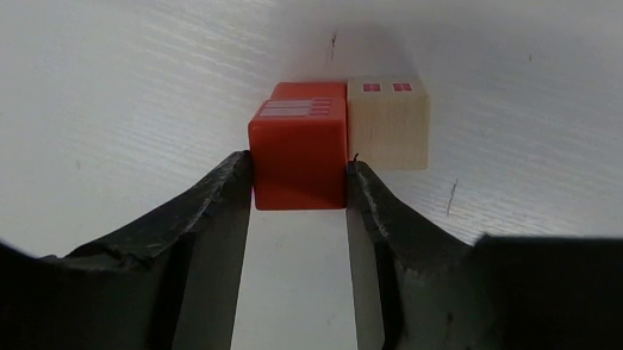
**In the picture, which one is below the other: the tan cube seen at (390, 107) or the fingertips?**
The fingertips

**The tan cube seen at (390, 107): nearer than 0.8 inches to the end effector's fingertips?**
No

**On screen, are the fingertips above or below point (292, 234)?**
Above

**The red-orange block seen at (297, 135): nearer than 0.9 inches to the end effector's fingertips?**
Yes

